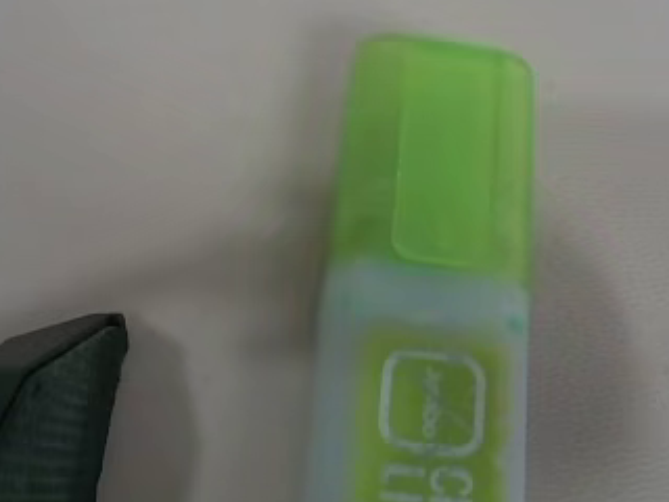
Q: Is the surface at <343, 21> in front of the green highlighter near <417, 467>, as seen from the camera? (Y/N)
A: N
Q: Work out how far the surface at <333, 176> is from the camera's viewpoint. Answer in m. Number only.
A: 0.115
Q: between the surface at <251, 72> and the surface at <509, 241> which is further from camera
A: surface at <251, 72>
